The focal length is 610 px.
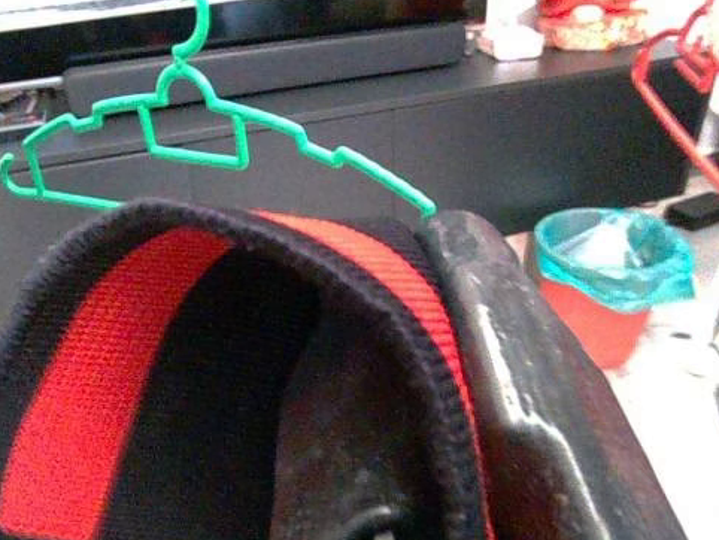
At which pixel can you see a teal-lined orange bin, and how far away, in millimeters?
[607,272], 1079 millimeters

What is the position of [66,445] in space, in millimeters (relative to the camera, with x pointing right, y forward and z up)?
(-38, 77, -23)

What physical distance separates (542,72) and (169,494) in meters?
1.201

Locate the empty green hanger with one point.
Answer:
(200,130)

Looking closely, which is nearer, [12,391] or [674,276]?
[12,391]

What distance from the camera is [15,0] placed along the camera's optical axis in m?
0.311

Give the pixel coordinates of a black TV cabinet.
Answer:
(331,115)

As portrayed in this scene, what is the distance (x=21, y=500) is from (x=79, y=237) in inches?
1.48

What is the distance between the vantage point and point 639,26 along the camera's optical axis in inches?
52.38

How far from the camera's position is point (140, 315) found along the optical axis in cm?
7.8

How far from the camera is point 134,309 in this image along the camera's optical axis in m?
0.077

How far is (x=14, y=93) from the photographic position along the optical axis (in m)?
1.038

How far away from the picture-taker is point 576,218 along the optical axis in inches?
48.42

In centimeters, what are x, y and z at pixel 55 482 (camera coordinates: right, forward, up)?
(-4.0, 7.8, -2.8)

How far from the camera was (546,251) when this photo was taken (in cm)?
113.4

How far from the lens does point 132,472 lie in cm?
8.3

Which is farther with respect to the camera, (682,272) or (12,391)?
(682,272)

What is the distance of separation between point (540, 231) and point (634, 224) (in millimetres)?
190

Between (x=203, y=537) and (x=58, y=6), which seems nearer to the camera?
(x=203, y=537)

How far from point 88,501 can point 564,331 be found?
0.066 m
